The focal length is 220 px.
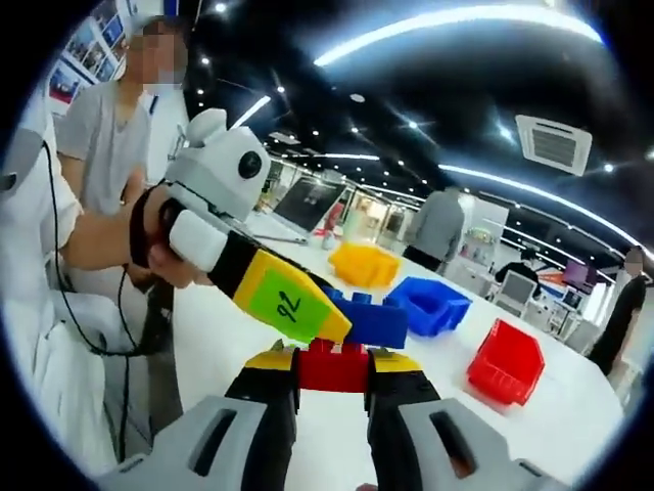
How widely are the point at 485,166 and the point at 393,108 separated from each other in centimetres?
194.4

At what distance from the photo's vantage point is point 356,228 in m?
1.045

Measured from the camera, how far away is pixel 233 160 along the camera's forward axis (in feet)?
0.456

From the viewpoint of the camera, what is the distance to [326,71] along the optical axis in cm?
229.0

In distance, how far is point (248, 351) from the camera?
19.3 centimetres

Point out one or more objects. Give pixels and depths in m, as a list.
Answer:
- laptop [307, 205]: 0.828 m
- red block [332, 366]: 0.093 m
- blue block [370, 319]: 0.091 m

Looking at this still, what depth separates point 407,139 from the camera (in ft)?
11.492

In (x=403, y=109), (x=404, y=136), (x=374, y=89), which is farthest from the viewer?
(x=404, y=136)

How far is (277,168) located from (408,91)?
12.528 feet

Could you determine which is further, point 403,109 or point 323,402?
point 403,109

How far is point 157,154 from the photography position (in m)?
3.154

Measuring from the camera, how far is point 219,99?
369.2cm

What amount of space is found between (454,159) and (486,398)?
423.5cm

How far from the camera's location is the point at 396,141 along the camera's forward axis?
3749mm

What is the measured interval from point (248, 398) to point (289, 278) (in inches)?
1.91

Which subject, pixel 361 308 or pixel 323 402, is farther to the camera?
pixel 323 402

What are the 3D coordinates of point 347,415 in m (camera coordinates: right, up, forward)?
(0.015, -0.151, 0.150)

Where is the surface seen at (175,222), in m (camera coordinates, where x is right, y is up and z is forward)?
(-0.079, 0.013, 0.088)
